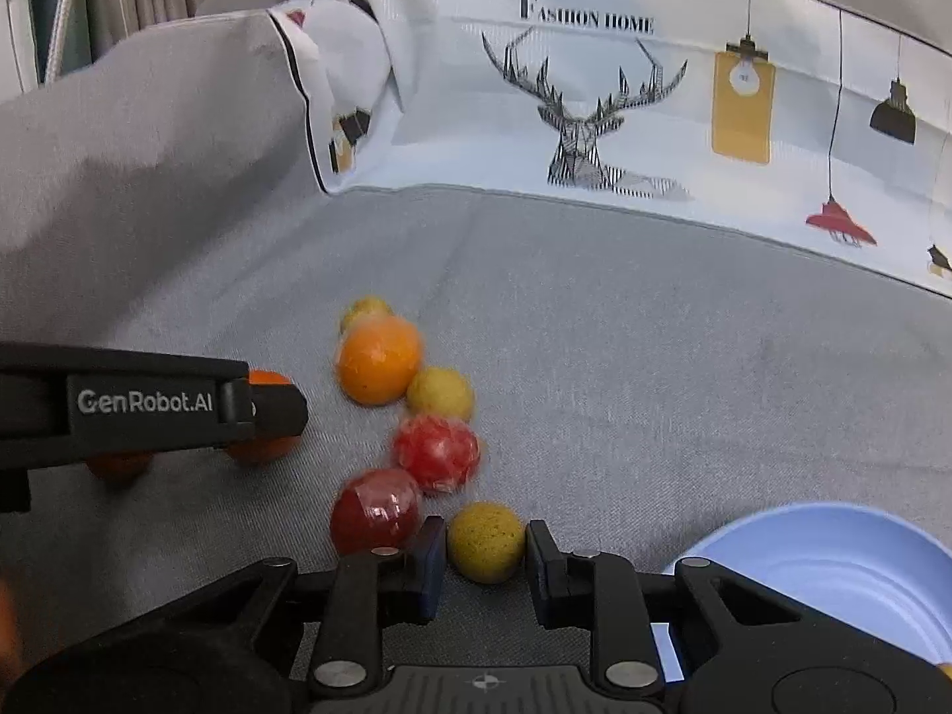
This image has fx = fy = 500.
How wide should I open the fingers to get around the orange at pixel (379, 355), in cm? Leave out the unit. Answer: 3.5
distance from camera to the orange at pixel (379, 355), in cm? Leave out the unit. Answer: 20.1
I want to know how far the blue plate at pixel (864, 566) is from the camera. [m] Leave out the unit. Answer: 0.144
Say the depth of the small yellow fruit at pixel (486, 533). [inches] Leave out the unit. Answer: 5.3
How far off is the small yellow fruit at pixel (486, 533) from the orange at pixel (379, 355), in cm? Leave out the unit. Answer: 9.7
